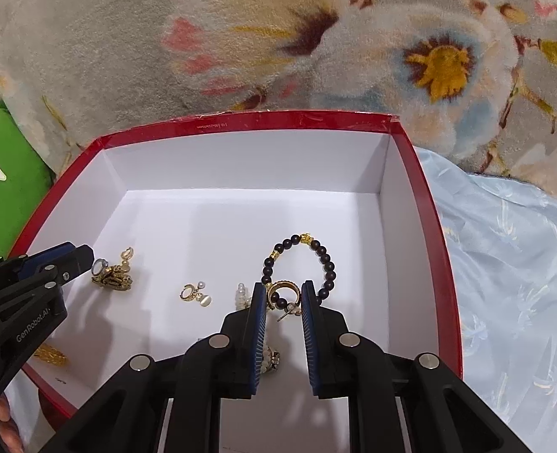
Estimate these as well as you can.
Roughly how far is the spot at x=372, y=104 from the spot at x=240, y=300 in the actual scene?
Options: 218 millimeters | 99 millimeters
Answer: 218 millimeters
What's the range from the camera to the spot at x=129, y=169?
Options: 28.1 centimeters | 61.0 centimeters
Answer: 28.1 centimeters
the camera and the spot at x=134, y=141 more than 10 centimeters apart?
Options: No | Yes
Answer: Yes
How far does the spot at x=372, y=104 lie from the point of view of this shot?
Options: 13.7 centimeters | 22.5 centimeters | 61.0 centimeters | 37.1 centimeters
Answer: 22.5 centimeters
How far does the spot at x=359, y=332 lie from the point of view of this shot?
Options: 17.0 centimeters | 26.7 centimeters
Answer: 17.0 centimeters
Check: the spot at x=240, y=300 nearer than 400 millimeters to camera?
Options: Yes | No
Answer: Yes
